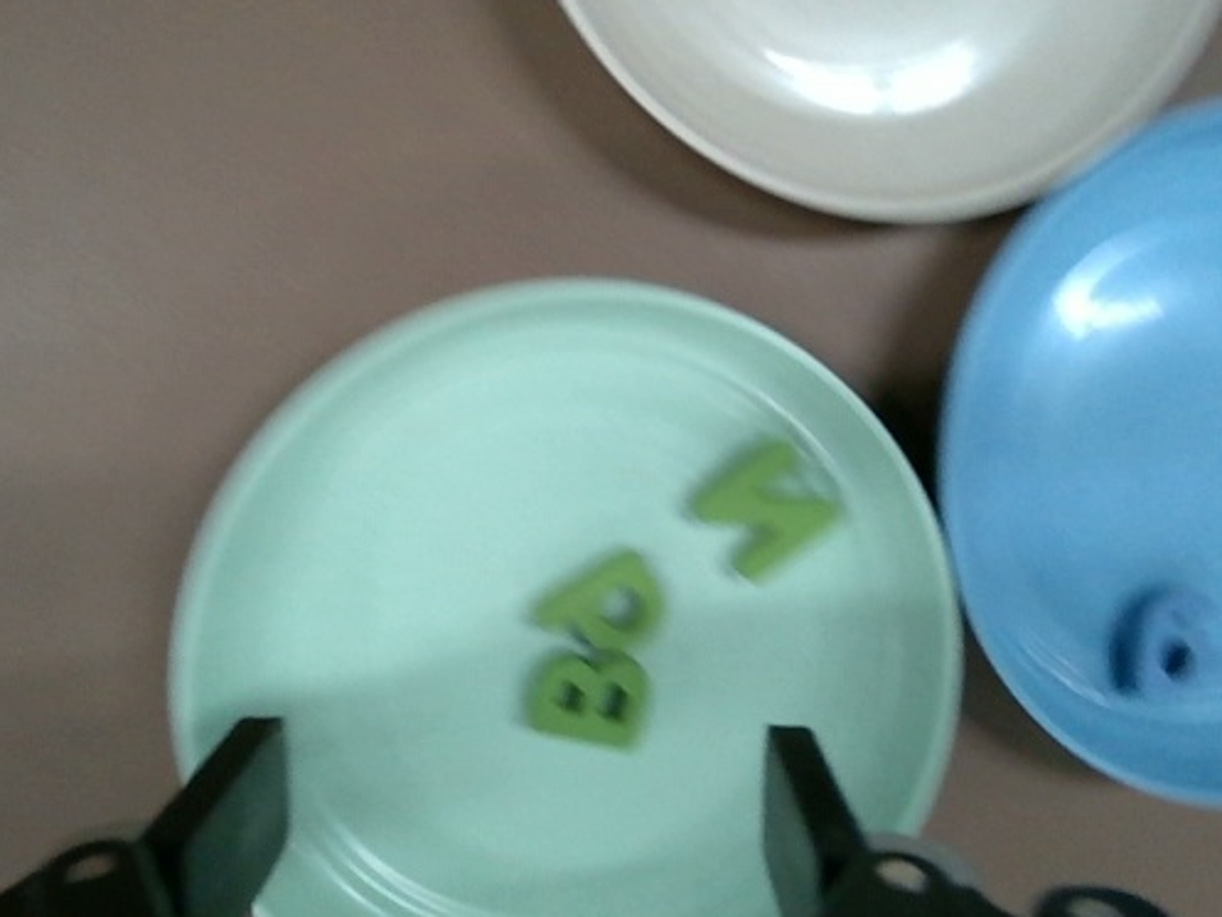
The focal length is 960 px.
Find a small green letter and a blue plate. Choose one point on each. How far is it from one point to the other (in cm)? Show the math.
Small green letter: pixel (783, 519), depth ~ 25.7 cm
Blue plate: pixel (1154, 453), depth ~ 28.4 cm
Gap in the image plane ~ 11.9 cm
Depth gap = 28.4 - 25.7 = 2.7 cm
Total distance = sqrt(gap in the image plane**2 + depth gap**2) = sqrt(11.9**2 + 2.7**2) = 12.2 cm
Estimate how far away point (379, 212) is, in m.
0.249
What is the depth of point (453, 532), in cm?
25.2
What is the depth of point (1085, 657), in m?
0.281
